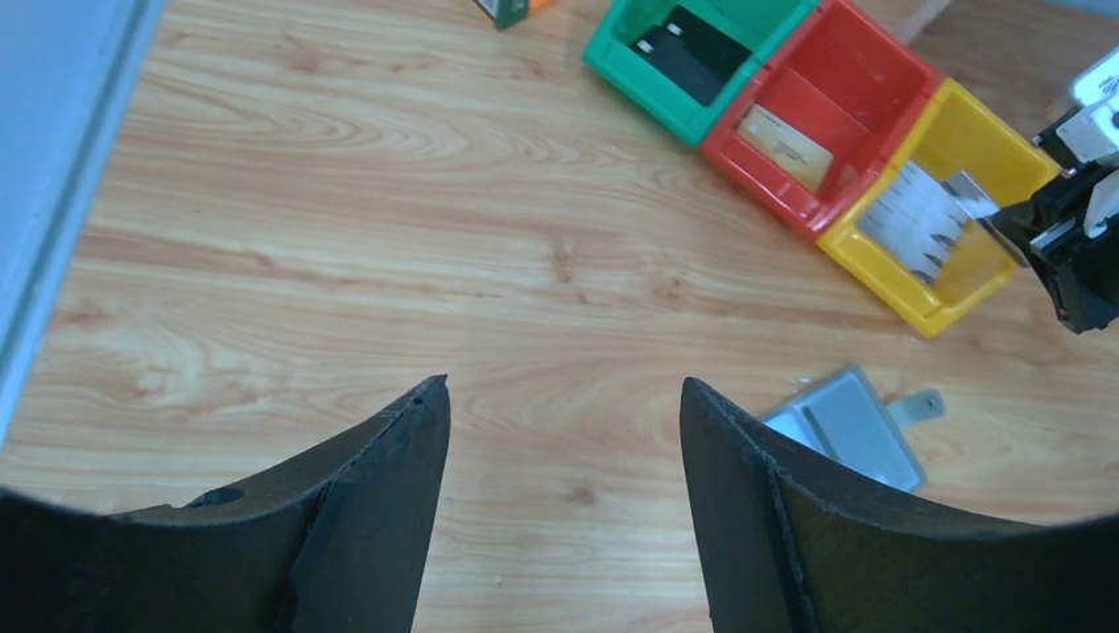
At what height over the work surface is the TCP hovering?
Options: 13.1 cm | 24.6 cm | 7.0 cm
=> 24.6 cm
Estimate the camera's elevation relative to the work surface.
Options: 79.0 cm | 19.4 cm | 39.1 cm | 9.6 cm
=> 39.1 cm
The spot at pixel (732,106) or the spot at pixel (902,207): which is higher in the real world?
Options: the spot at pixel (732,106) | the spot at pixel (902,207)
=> the spot at pixel (732,106)
